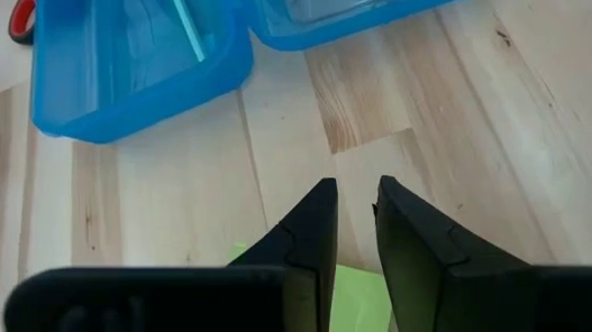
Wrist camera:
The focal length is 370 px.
Question: Figure out the three-component gripper-frame offset to the red-handled scissors.
Answer: 25.4cm to the left, 4.6cm up and 21.9cm forward, gripper frame.

